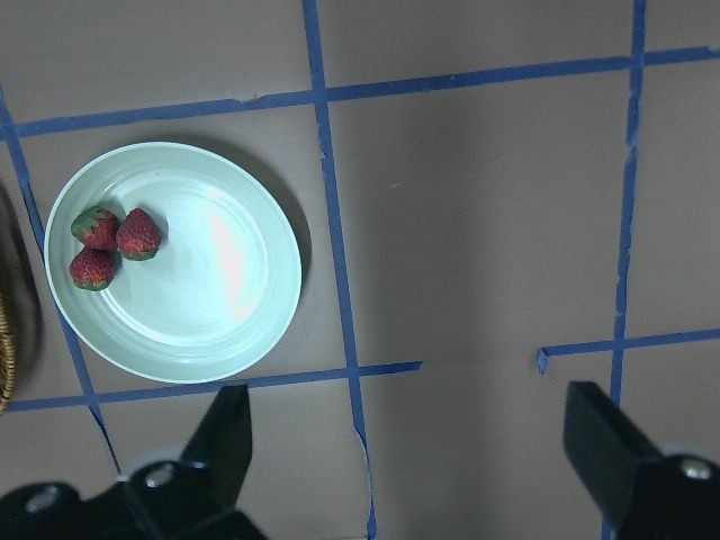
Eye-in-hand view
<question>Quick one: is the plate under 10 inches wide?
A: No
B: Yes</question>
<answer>B</answer>
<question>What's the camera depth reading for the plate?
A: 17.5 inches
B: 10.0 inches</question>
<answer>A</answer>
